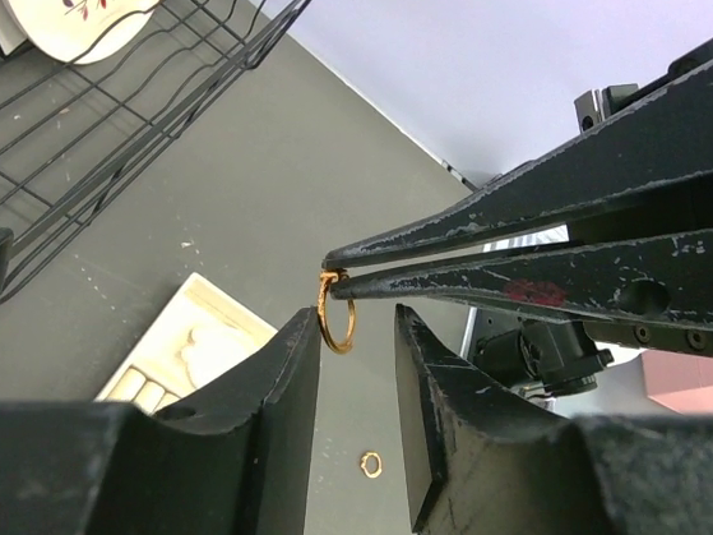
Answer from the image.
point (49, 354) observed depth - 34 cm
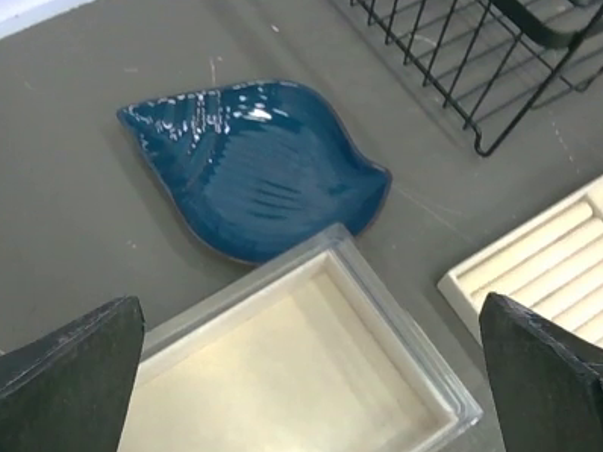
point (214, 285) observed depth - 44 cm
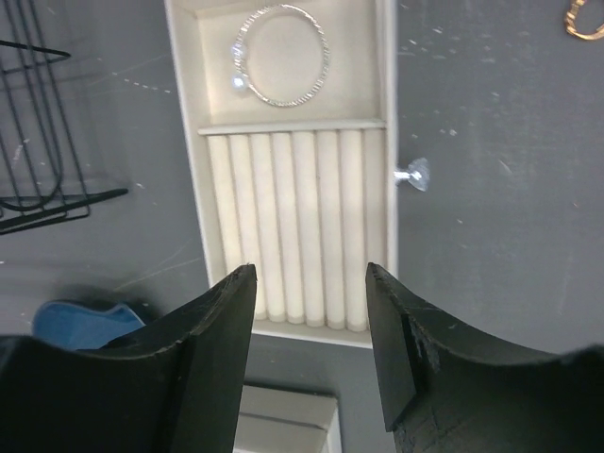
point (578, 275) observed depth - 22 cm
